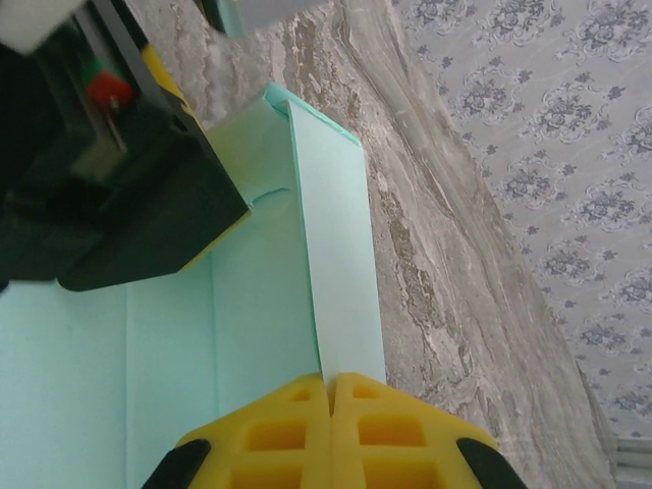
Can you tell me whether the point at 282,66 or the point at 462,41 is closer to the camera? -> The point at 282,66
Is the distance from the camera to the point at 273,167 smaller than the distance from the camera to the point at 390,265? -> Yes
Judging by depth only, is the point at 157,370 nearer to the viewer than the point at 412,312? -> Yes
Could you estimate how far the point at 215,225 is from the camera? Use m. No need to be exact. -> About 0.13 metres
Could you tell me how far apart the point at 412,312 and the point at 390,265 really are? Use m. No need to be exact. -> About 0.04 metres
